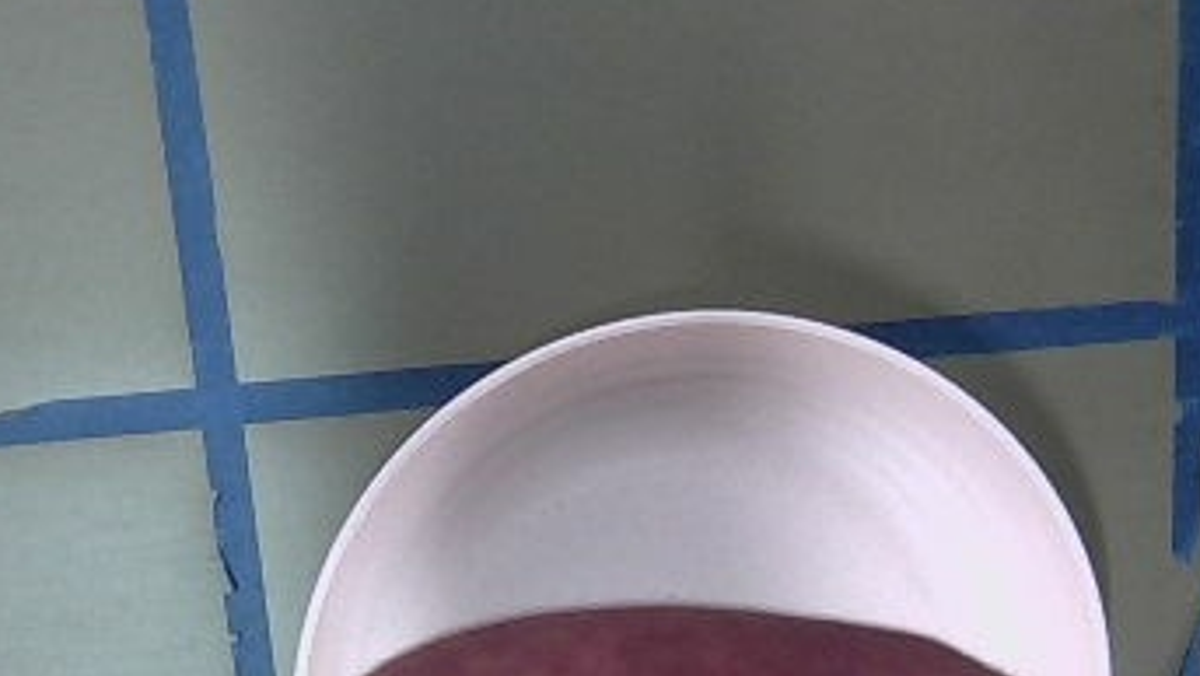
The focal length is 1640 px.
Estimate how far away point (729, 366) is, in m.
0.381
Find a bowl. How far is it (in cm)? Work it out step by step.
Position in the image: (715, 457)
Endpoints: (331, 553), (1064, 511)
Size in the image = sqrt((1064 - 331)^2 + (553 - 511)^2) = 734 px
Actual size ≈ 17.0 cm
Depth = focal length * actual size / size in the image = 1640 * 17.0 / 734 = 38.0 cm
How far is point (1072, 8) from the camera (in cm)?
38.3
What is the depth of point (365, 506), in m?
0.370
